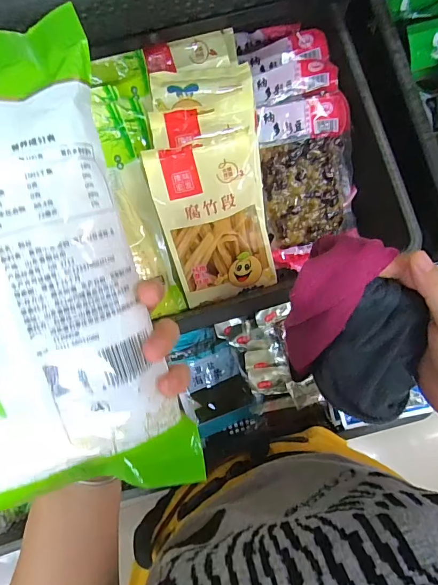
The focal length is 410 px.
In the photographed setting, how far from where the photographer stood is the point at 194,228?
47.0 centimetres

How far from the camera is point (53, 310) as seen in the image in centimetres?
19.7

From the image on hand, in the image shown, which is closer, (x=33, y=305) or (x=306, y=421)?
(x=33, y=305)

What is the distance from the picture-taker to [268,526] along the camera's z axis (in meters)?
0.27

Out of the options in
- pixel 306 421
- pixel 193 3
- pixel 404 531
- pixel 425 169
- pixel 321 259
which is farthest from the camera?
pixel 306 421

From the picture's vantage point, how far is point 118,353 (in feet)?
0.69

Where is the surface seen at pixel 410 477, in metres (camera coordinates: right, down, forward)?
(0.547, 0.529, 1.159)

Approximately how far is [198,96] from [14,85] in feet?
1.02

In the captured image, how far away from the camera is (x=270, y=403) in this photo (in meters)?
0.65

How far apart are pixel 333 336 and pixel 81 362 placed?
0.18 m

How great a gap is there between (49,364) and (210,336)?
52.2 centimetres

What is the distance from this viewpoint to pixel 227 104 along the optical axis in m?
0.46

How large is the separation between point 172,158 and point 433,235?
405mm

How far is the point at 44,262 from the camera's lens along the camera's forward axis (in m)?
0.19

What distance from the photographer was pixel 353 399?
1.027 ft

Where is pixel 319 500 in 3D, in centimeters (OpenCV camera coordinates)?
(7.5, 15.5, 30.2)

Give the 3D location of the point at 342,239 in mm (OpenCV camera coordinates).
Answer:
(86, -37, 281)

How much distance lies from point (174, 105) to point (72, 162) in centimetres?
31.8

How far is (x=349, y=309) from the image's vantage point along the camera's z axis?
28.2cm

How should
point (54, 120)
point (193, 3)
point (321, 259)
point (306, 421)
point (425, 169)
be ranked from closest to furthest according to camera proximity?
1. point (54, 120)
2. point (321, 259)
3. point (193, 3)
4. point (425, 169)
5. point (306, 421)

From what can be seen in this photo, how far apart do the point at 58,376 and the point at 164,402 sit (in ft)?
0.20

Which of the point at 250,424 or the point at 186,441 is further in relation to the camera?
the point at 250,424

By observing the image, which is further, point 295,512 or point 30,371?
point 295,512
